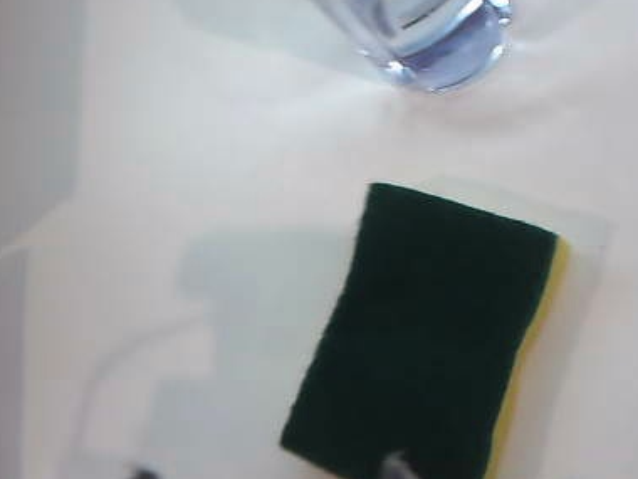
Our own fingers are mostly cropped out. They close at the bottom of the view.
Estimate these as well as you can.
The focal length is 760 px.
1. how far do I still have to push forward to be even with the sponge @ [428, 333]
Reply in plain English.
The sponge @ [428, 333] lies ahead of the gripper tips, along the gripper axis, by 130 millimetres.
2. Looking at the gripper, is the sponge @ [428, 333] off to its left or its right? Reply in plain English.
The sponge @ [428, 333] lies to the gripper's right.
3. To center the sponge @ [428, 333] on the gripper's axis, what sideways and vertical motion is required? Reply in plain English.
The sideways and vertical offset from the gripper's axis to the sponge @ [428, 333] is 34 millimetres to the right and 98 millimetres down.
